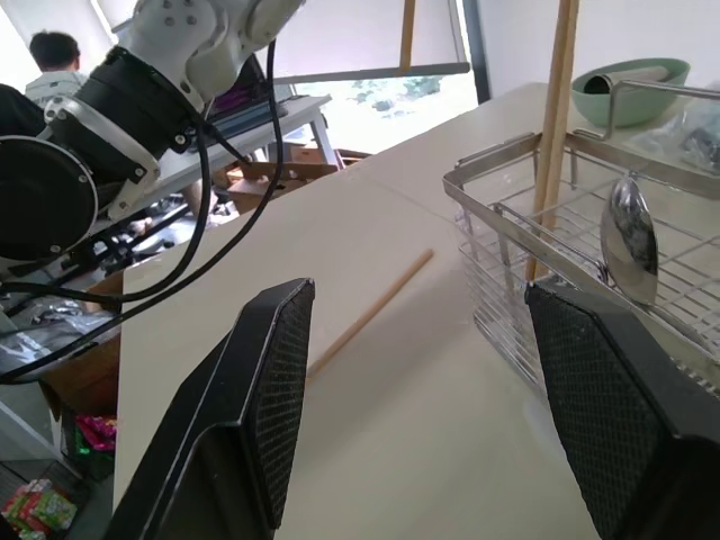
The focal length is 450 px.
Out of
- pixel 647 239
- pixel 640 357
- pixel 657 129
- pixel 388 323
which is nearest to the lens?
pixel 640 357

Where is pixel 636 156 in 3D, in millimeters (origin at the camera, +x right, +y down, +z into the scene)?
(153, -61, 237)

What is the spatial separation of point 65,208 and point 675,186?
309mm

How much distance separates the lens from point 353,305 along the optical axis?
43.9 centimetres

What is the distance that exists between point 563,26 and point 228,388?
1.048ft

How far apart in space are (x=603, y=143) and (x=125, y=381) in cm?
46.4

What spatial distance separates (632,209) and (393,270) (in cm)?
32.3

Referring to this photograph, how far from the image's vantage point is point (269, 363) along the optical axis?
6.7 centimetres

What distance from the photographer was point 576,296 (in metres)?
0.084

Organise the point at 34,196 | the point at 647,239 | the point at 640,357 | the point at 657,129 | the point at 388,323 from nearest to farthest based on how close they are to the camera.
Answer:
1. the point at 640,357
2. the point at 647,239
3. the point at 34,196
4. the point at 388,323
5. the point at 657,129

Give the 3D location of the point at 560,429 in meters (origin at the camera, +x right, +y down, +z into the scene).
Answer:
(0.040, 0.031, 0.084)

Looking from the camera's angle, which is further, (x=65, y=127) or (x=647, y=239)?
(x=65, y=127)

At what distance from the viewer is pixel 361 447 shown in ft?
0.999

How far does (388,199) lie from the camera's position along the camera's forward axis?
60.9 centimetres

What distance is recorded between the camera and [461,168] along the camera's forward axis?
280mm

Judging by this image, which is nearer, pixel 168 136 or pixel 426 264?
pixel 168 136

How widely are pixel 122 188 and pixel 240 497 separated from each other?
24.0cm

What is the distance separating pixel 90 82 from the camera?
0.241 m

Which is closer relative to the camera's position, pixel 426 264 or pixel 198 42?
pixel 198 42

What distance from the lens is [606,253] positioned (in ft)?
0.556

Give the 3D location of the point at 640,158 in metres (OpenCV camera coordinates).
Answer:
(0.153, -0.059, 0.234)

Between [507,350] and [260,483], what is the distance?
29.3 centimetres

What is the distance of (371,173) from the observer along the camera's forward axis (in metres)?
0.704
